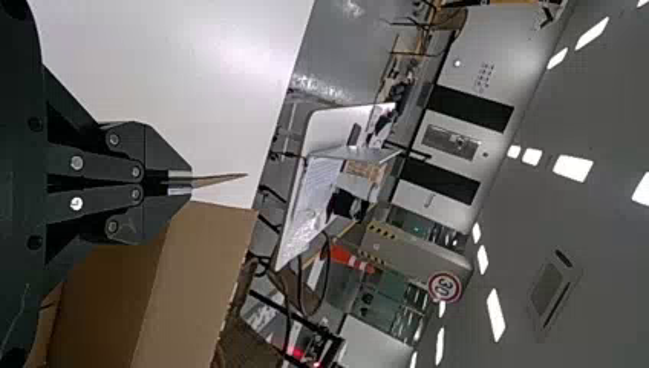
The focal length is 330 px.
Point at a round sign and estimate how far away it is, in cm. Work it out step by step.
Position in the image: (444, 285)
Edge pixels: (429, 287), (461, 287)
Size in pixels = 461 - 429 = 32 px
Physical size: about 43.6 cm
Distance from the camera = focal length * physical size / size in pixels = 330 * 43.6 / 32 = 449.6 cm
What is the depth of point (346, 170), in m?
1.48
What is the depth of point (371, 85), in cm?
404.1
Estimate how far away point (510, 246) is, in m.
5.66
